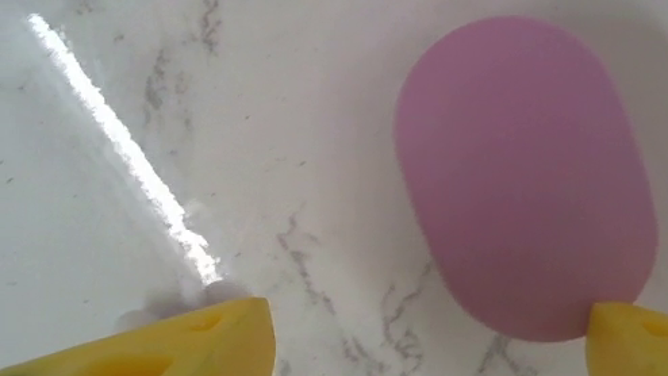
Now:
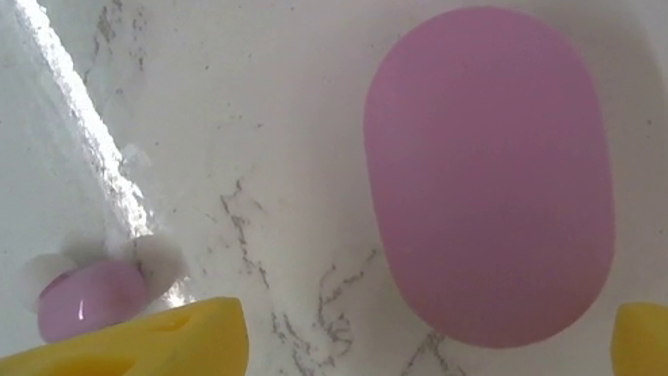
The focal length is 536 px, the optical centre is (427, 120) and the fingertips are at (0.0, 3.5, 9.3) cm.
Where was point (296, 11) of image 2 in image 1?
[319, 51]
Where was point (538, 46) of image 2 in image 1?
[548, 48]
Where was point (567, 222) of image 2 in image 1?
[606, 210]
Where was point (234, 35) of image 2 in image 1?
[267, 84]
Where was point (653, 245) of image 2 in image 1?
out of view
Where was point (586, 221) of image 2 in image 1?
[625, 206]
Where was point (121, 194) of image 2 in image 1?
[188, 246]
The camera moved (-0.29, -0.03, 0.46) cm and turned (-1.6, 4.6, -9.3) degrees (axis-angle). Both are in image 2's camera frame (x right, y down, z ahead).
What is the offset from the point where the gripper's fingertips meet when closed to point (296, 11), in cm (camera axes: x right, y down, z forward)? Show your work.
Same point in image 1: (319, 51)
Lens distortion: small
Corrected for the turn = (319, 51) rotated by (1.6, -4.6, 9.3) degrees = (287, 14)
Parallax in x = 287 − 296 = -9 px, too small to triangulate
Depth ≈ 11.1 cm
Right of the camera = (x − centre x) × depth / focal length = (296 − 427) × 11.1 / 536 = -2.7 cm
Down from the camera = (y − centre y) × depth / focal length = (11 − 120) × 11.1 / 536 = -2.3 cm
From the fingertips = (right, down, depth) − fingertips = (-2.7, -2.3, 11.1) − (0.0, 3.5, 9.3) = (-2.7, -5.8, 1.8) cm
If I closed now, would that point be between the fingertips? no
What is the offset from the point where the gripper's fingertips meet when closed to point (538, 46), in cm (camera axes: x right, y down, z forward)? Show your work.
Same point in image 1: (548, 48)
Lens distortion: small
Corrected for the turn = (548, 48) rotated by (1.6, -4.6, 9.3) degrees = (515, 51)
Parallax in x = 515 − 538 = -23 px
Pixels from centre = 515 − 427 = 88 px
Depth = (focal length × move right − pixels from centre × move ahead) / parallax = (536 × (-0.29) − 88 × 0.46) / (-23) = (-155.44 − 40.48) / (-23) = -195.92 / (-23) = 8.5 cm
Right of the camera = (x − centre x) × depth / focal length = (538 − 427) × 8.5 / 536 = 1.8 cm
Down from the camera = (y − centre y) × depth / focal length = (46 − 120) × 8.5 / 536 = -1.2 cm
From the fingertips = (right, down, depth) − fingertips = (1.8, -1.2, 8.5) − (0.0, 3.5, 9.3) = (1.8, -4.7, -0.8) cm
If I closed now, would that point be between the fingertips? no
